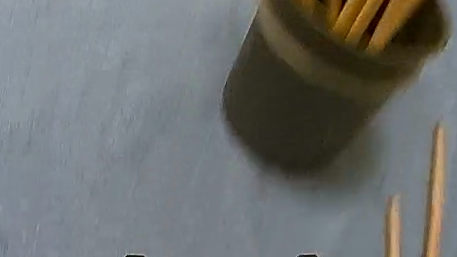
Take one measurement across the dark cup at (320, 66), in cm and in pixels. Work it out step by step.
Physical size ≈ 6.8 cm
Edge pixels: (245, 38), (391, 94)
Apparent size = √((391 − 245)² + (94 − 38)²) = 156 px
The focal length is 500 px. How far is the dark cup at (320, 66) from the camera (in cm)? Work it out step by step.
Depth = focal length × physical size ÷ apparent size = 500 × 6.8 ÷ 156 = 21.8 cm
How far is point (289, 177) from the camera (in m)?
0.25
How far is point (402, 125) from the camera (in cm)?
29.4
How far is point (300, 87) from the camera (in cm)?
20.2
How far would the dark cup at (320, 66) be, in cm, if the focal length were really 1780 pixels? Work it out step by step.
Depth = focal length × physical size ÷ apparent size = 1780 × 6.8 ÷ 156 = 77.6 cm
